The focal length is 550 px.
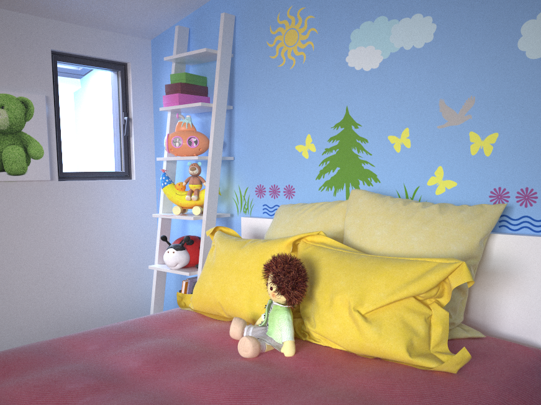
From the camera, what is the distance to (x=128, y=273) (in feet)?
10.9

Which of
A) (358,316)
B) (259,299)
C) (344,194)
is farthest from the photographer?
(344,194)

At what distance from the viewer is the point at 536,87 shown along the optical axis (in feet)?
6.55

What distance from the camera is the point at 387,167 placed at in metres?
2.40

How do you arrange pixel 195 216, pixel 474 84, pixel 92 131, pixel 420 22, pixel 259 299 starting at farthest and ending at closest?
pixel 92 131
pixel 195 216
pixel 420 22
pixel 474 84
pixel 259 299

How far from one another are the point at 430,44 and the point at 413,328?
47.4 inches

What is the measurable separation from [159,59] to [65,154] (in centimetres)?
82

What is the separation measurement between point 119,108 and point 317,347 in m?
2.16

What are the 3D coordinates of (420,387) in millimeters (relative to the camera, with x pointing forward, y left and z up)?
(1454, -405, -500)

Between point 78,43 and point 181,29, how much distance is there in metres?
0.57

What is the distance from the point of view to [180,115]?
2959 millimetres

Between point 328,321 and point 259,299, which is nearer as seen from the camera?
point 328,321

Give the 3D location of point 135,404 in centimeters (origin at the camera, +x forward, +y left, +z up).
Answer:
(132, 33, -50)

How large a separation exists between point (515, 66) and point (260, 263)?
1173mm

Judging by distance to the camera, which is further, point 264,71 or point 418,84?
point 264,71

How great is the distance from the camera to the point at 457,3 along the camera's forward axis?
85.6 inches

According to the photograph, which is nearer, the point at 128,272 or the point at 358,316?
the point at 358,316

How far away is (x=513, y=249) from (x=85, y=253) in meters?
2.24

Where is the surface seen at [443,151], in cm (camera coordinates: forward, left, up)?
(223, -69, 20)

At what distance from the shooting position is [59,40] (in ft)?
9.76

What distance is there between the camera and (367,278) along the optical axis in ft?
5.59

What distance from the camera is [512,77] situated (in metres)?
2.05

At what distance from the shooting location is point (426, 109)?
2.27 m
